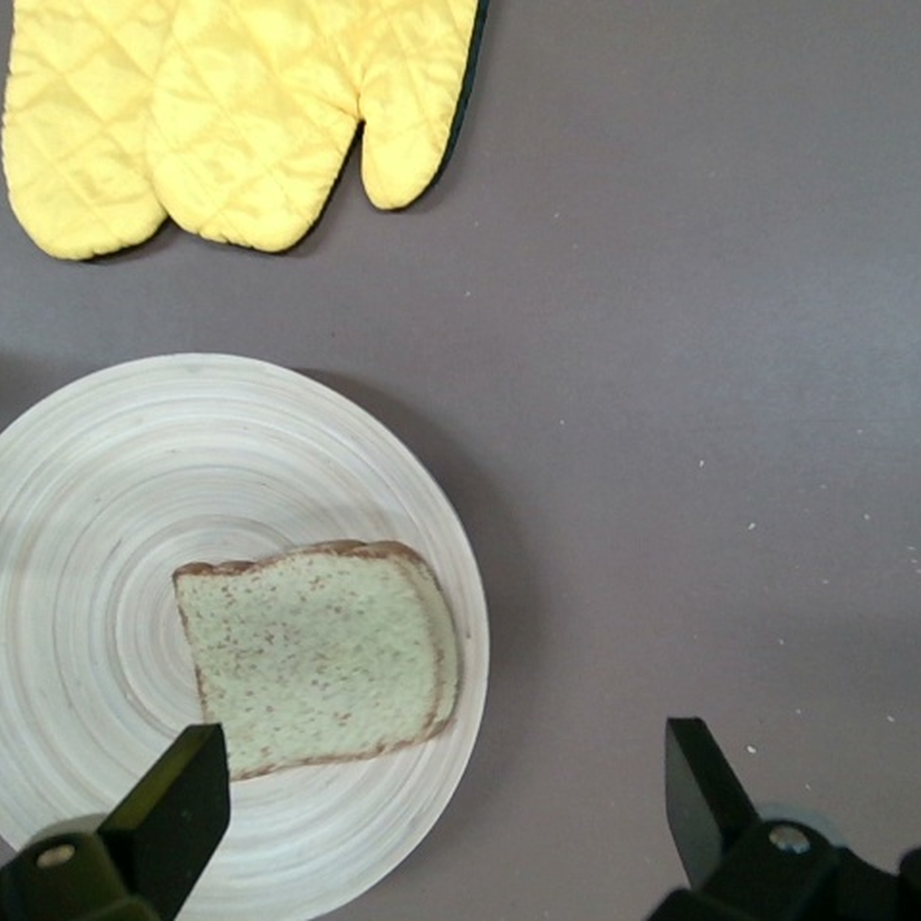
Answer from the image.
The plate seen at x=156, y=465: nearer than 500 mm to the end effector's fingertips? (Y/N)
Y.
The bread on the left side of the tool? (Y/N)
Y.
What's the camera's distance to the bread in millimeters? Tell me briefly.
The bread lies at roughly 373 mm from the camera.
